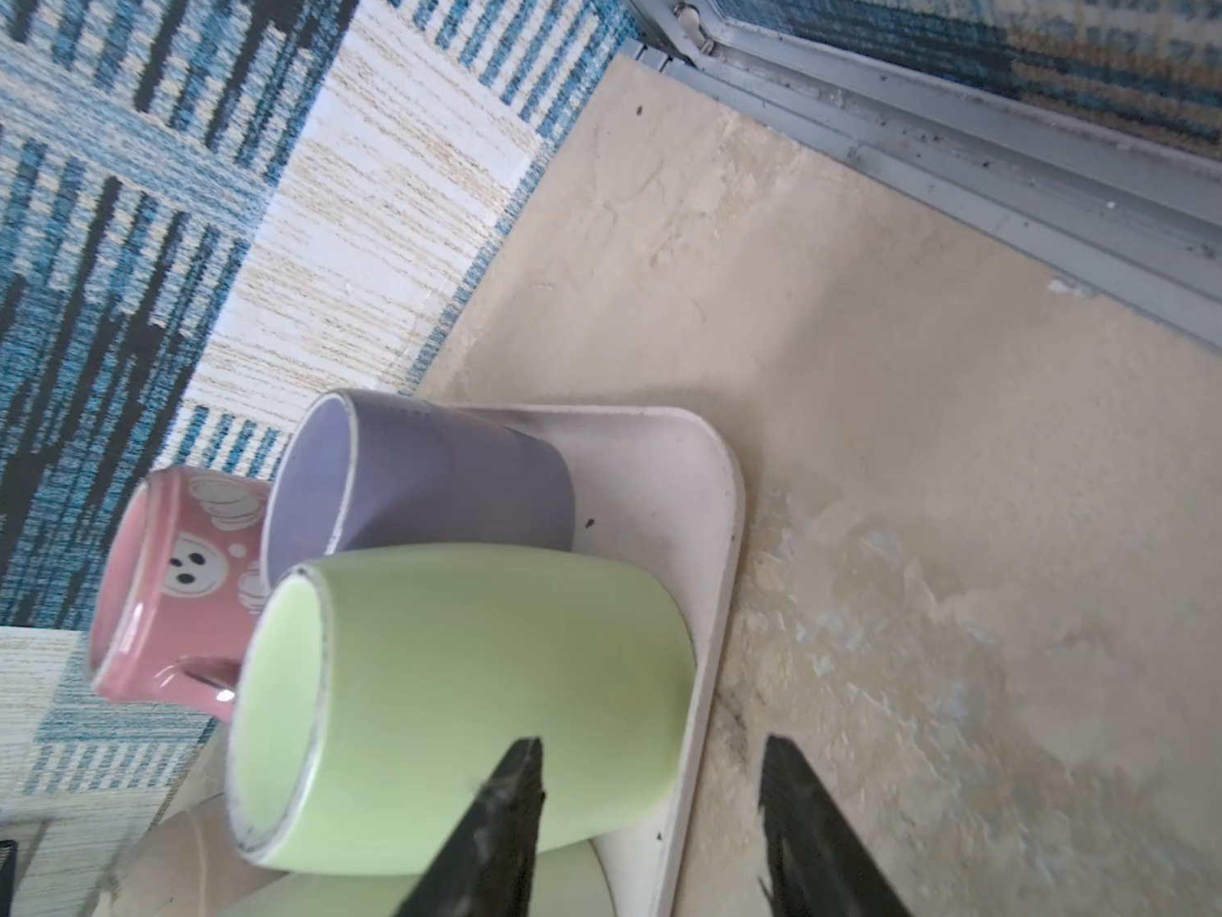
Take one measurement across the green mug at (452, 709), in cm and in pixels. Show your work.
Real span ≈ 11.6 cm
Endpoints: (236, 709), (686, 709)
Span in pixels = 686 − 236 = 450 px
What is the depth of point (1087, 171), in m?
0.18
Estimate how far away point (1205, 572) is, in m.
0.11
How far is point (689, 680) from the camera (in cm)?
16.9
